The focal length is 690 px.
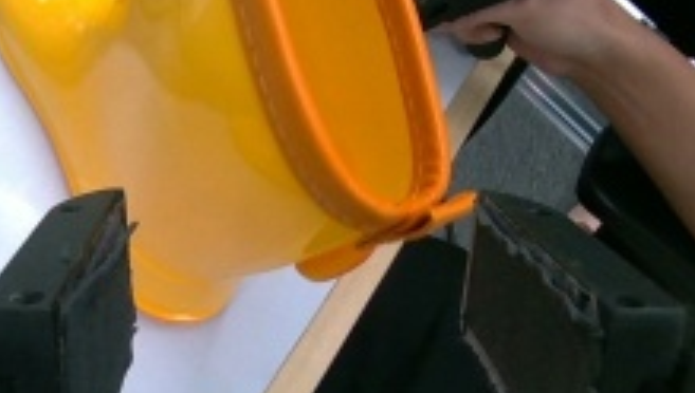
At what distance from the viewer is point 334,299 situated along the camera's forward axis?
37.0 cm

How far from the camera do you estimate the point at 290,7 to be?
211mm

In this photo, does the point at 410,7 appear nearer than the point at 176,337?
Yes

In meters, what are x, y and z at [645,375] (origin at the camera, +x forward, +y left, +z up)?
(0.080, -0.033, -0.020)

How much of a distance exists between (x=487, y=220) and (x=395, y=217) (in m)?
0.061

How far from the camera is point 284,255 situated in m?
0.209

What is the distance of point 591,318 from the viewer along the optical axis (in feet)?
0.269

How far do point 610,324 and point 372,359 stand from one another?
1.279 ft

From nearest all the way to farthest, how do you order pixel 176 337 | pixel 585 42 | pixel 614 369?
1. pixel 614 369
2. pixel 176 337
3. pixel 585 42

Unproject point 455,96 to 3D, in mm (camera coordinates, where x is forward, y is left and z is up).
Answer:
(459, -67, 63)

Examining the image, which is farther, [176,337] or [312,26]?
[176,337]

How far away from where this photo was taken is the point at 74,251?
84 millimetres

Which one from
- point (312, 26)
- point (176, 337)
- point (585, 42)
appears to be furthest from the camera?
point (585, 42)

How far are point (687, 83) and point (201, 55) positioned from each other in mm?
343

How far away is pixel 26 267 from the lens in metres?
0.080

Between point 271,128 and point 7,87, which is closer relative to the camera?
point 271,128

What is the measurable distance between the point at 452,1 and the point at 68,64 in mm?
189

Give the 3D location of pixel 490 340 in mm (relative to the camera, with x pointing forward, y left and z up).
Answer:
(107, -21, -22)

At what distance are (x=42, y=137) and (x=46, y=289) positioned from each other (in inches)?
10.64

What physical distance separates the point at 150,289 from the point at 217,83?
134 millimetres

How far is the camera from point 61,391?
0.073m

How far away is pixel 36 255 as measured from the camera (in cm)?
8.3

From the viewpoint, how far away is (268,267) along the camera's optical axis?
225mm
